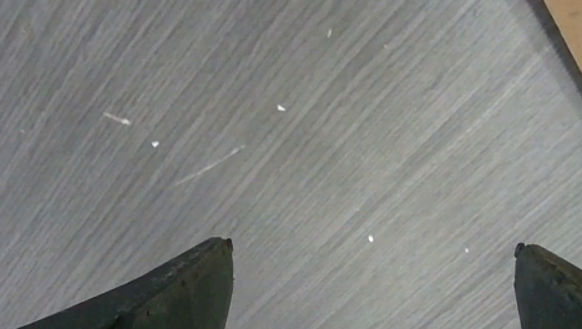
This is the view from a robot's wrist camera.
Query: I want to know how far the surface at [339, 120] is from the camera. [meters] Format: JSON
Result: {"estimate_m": 0.223}
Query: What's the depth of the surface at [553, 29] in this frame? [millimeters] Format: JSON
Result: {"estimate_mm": 191}
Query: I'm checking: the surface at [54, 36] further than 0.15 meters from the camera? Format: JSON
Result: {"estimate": true}
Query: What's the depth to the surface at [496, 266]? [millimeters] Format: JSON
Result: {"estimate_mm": 243}
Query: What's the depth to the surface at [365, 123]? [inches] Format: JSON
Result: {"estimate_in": 8.7}
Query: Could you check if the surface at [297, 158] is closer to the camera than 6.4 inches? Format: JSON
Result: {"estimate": false}
